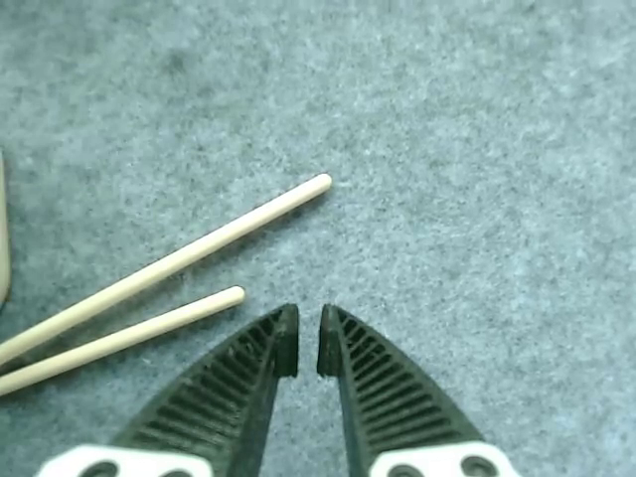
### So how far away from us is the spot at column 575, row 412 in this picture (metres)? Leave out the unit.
0.146

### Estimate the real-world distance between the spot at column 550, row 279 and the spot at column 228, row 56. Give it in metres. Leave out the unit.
0.137

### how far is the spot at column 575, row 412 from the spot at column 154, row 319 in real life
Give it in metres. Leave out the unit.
0.138

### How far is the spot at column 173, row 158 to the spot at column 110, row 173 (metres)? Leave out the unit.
0.022

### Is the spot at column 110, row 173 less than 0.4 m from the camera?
Yes.

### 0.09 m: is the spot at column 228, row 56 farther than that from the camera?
Yes.

